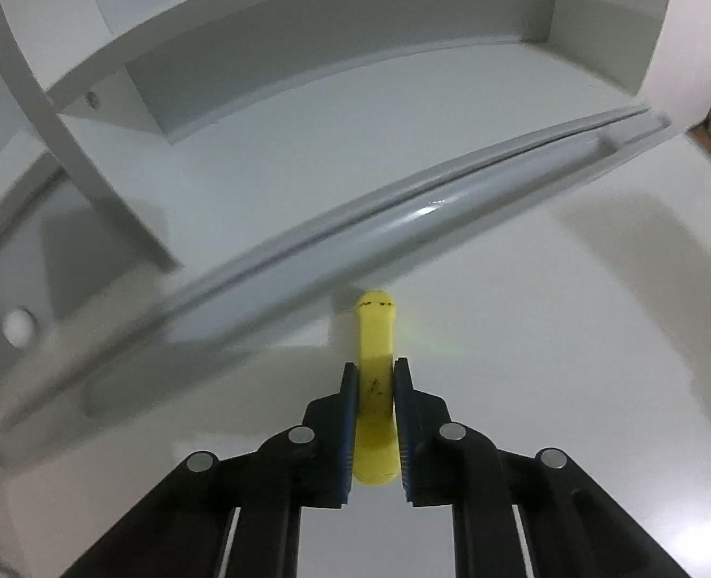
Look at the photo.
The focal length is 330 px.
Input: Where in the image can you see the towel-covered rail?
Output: This photo doesn't show any towel-covered rail.
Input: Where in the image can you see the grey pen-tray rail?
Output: (423, 209)
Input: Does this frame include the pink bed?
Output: No.
